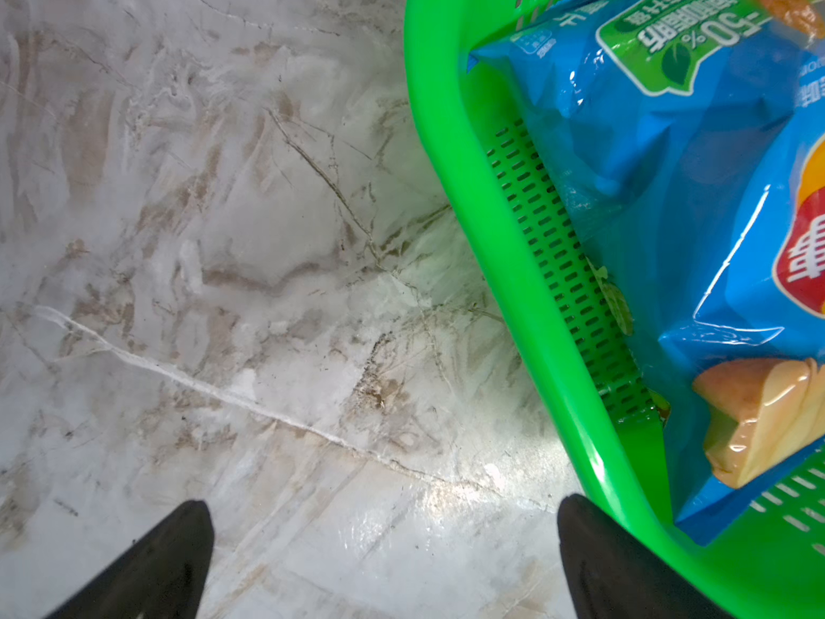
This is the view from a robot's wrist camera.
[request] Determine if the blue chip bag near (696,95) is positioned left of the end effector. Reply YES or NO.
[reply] NO
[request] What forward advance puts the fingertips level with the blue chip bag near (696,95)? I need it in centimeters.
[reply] approximately 7.7 cm
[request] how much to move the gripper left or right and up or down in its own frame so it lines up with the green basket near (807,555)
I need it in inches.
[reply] 6.1 in right / 1.9 in down
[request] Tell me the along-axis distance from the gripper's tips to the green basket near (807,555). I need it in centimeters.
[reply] approximately 1.6 cm
